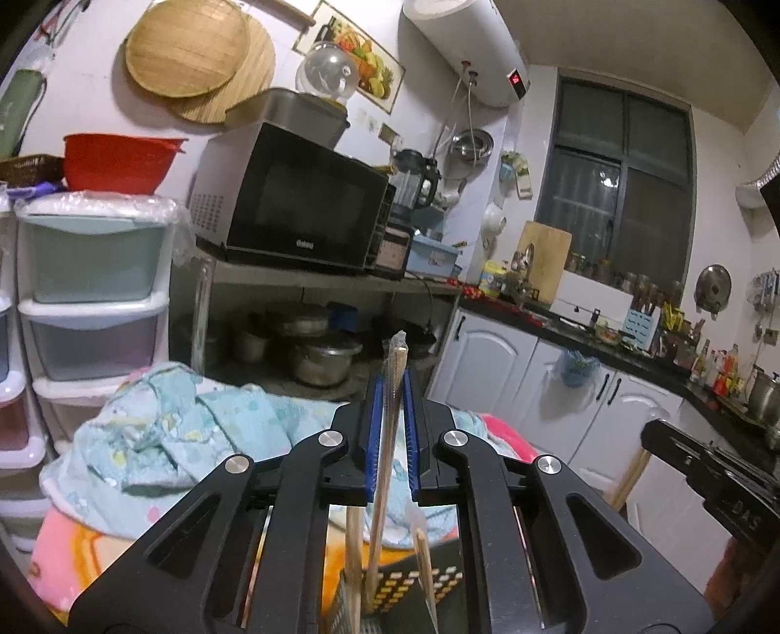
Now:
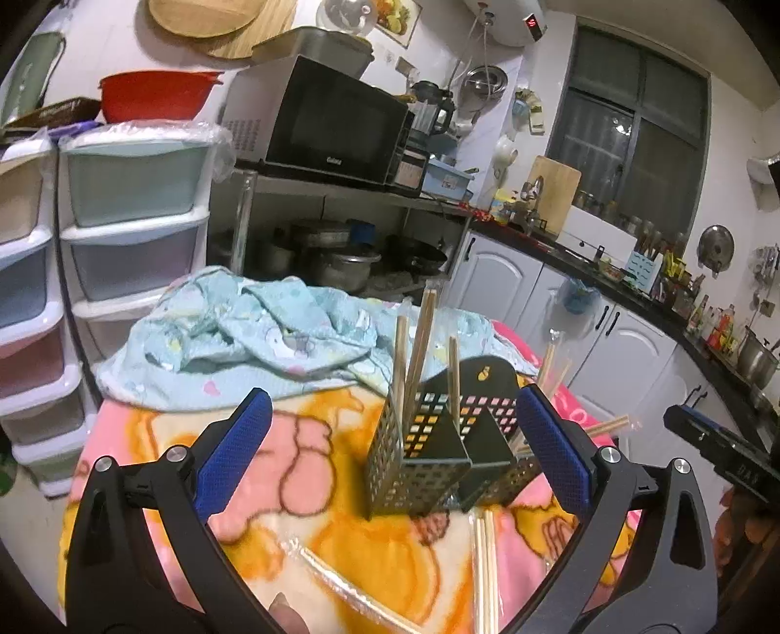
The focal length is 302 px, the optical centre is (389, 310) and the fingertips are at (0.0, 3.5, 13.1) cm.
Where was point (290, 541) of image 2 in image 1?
out of view
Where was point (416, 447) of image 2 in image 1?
[383, 609]
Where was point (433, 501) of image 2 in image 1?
out of view
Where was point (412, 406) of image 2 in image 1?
[375, 581]
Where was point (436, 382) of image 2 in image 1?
[403, 562]
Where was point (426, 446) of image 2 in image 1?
[393, 611]
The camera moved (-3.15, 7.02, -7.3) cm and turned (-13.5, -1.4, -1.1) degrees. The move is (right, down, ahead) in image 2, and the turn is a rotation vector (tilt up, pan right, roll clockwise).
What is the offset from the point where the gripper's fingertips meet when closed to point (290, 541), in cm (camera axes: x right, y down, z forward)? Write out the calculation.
Same point in image 1: out of view, so can't triangulate
Depth ≈ 19.6 cm
Right of the camera ≈ -8.7 cm
Down from the camera ≈ 20.3 cm
From the fingertips = (right, down, depth) − fingertips = (-8.7, 20.3, 19.6) − (0.0, 3.5, 13.1) = (-8.7, 16.8, 6.5) cm
Between the fingers? no
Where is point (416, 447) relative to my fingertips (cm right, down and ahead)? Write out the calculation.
Same point in image 1: (383, 609)
Lens distortion: too large to triangulate
Depth ≈ 30.1 cm
Right of the camera ≈ 2.9 cm
Down from the camera ≈ 14.8 cm
From the fingertips = (right, down, depth) − fingertips = (2.9, 14.8, 30.1) − (0.0, 3.5, 13.1) = (2.9, 11.3, 17.0) cm
Between the fingers? no
